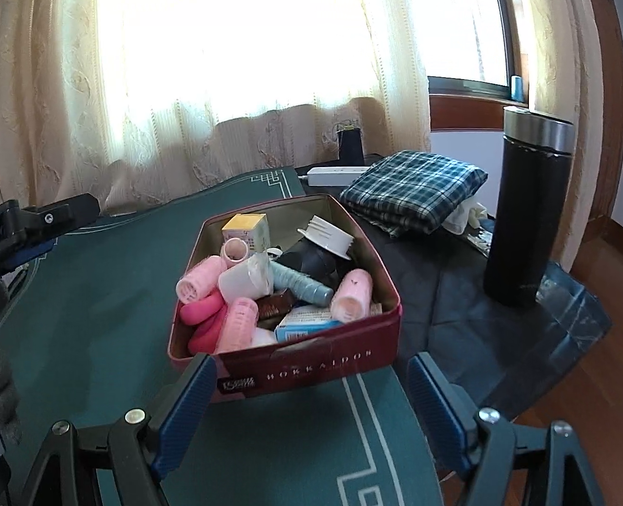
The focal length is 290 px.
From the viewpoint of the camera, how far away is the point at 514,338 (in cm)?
21.0

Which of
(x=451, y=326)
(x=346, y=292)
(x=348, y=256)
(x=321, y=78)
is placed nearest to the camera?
(x=346, y=292)

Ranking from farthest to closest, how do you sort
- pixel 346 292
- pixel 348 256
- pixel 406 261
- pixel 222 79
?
pixel 222 79 → pixel 406 261 → pixel 348 256 → pixel 346 292

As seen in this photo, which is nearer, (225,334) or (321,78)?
(225,334)

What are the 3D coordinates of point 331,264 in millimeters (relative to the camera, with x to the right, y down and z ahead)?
(21, 11, 292)

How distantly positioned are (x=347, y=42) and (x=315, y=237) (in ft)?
1.92

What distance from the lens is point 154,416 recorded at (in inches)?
2.62

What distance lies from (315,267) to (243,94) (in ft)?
1.71

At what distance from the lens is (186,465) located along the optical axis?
0.16m

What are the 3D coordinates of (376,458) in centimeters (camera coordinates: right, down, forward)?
(4.4, 13.5, 15.3)

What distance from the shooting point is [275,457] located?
16.3 cm

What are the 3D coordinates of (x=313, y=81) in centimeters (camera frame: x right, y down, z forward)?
(0.4, -41.8, 61.4)

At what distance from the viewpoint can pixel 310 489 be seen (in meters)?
0.14

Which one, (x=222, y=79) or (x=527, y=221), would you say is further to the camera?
(x=222, y=79)

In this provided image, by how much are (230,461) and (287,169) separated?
60.5cm

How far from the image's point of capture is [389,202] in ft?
1.23

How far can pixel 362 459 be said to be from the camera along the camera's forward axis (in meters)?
0.15

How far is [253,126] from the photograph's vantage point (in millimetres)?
641

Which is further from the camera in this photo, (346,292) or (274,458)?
(346,292)

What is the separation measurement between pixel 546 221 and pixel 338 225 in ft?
0.85

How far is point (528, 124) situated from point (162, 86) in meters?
0.66

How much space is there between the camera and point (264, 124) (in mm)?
645

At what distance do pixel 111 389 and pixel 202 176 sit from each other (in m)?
0.55
